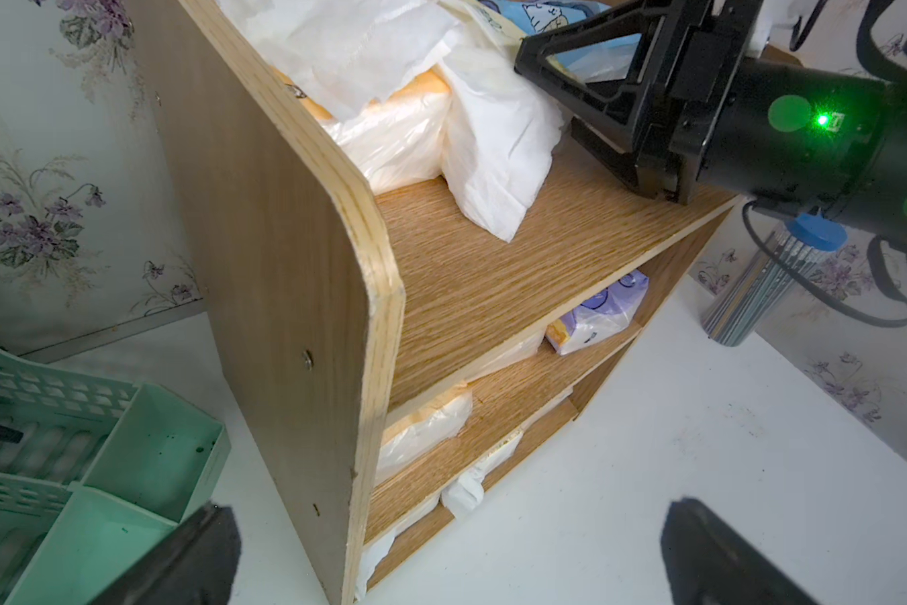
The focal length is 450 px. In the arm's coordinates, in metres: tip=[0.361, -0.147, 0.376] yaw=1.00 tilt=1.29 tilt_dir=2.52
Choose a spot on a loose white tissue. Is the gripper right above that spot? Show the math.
Loose white tissue: at (487, 176)
Going straight down, the gripper lands: below the image
Gap right in the image: about 0.019 m
Gap up in the image: about 0.155 m
Image right, in the arm's axes = (cos(yaw), sin(yaw)) = (cos(1.00), sin(1.00)) = (0.540, 0.841)
Image up, in the arm's axes = (-sin(yaw), cos(yaw)) = (-0.841, 0.540)
Move = gap right * image right + gap up * image up = 0.019 * (0.540, 0.841) + 0.155 * (-0.841, 0.540) = (-0.120, 0.100) m
New position = tip + move = (0.361, -0.147) + (-0.120, 0.100) = (0.241, -0.047) m
Length of the move = sqrt((-0.120)^2 + 0.100^2) = 0.156 m
Lined up (within 0.02 m)? 0.156 >= 0.02, so no
